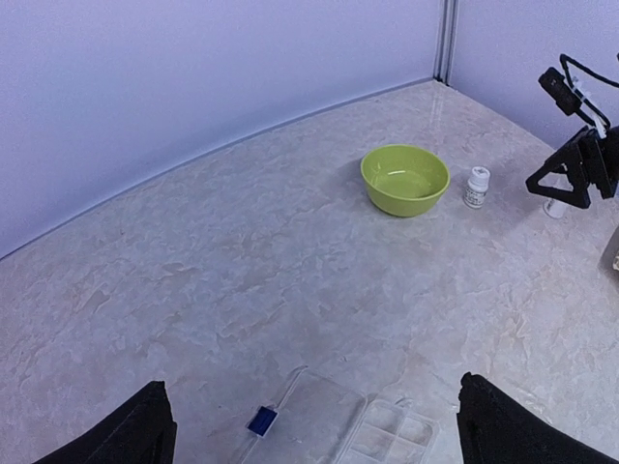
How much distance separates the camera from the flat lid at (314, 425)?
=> 265 mm from the camera.
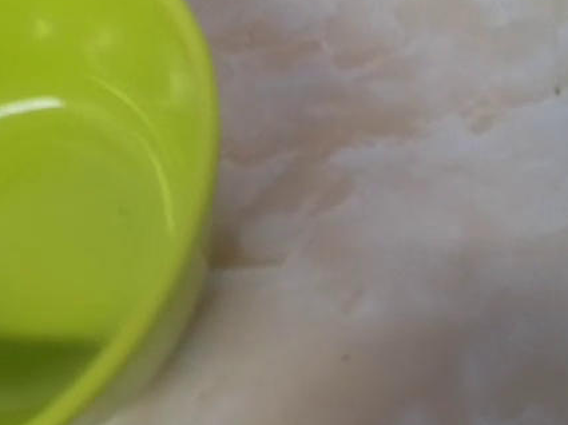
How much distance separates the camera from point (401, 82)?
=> 164 mm from the camera.
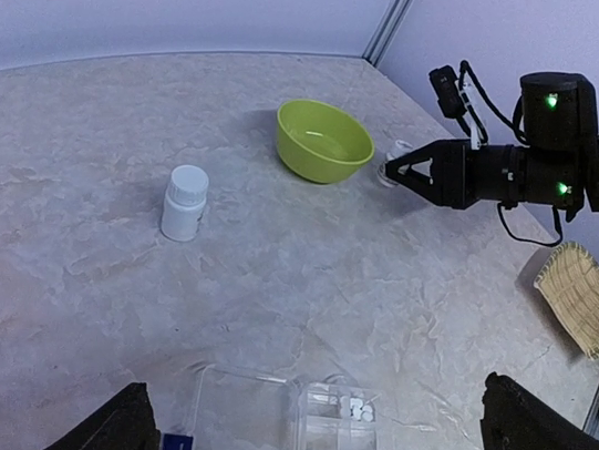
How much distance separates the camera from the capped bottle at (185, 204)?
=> 282 mm from the camera.
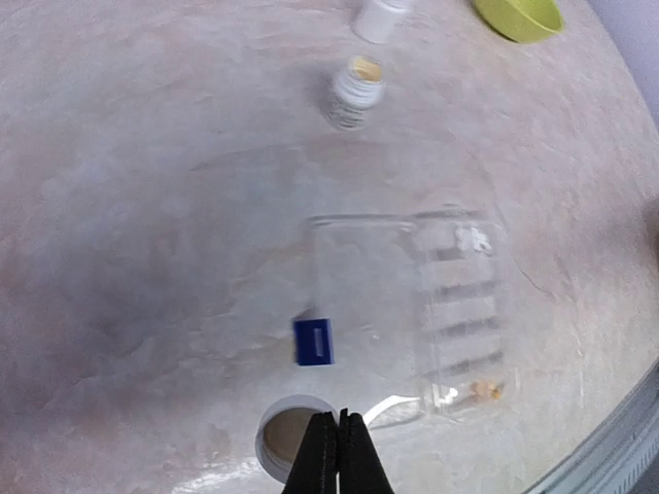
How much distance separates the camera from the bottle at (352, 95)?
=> 198 mm from the camera.
